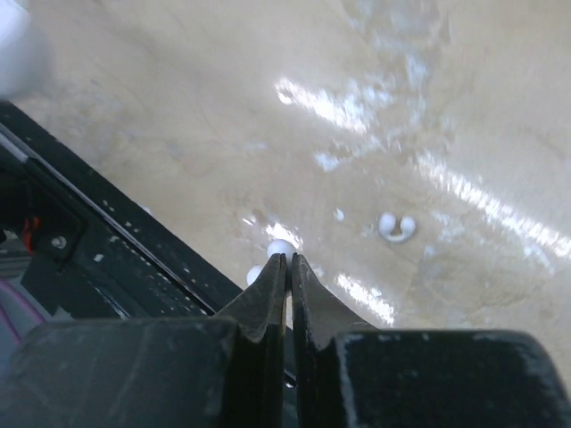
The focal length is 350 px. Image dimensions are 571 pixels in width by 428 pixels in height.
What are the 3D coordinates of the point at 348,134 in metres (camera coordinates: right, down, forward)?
(0.047, -0.072, 0.297)

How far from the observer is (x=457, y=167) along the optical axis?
0.880 ft

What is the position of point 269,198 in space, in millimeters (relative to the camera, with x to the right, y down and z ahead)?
(-21, -19, 319)

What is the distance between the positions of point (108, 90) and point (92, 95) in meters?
0.02

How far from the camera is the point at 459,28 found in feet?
0.88

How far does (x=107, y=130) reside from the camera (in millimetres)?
384

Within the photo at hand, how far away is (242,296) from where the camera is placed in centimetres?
9.6

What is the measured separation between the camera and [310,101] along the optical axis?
1.010ft

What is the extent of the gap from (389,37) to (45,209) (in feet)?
1.33

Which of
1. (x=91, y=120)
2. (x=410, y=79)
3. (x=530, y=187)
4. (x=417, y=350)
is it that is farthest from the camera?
(x=91, y=120)

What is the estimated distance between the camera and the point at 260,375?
5.2 centimetres

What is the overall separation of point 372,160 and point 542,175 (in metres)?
0.12

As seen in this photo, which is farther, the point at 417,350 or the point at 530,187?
the point at 530,187

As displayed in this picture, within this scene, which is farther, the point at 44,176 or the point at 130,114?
the point at 44,176

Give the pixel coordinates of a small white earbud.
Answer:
(278,246)

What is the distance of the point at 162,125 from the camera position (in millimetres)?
360

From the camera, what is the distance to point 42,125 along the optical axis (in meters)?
0.42

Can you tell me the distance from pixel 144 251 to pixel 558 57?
39.4 centimetres
